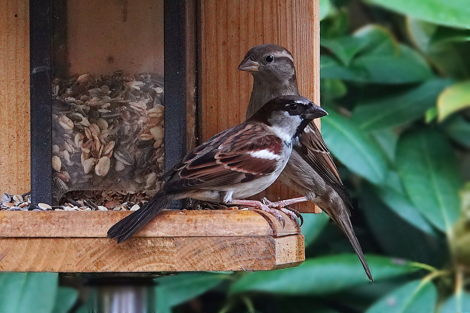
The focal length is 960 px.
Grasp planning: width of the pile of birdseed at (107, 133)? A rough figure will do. 8 centimetres
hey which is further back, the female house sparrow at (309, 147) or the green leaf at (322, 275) the green leaf
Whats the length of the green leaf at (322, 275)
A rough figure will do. 13 centimetres
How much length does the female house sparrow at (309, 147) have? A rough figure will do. 16 centimetres
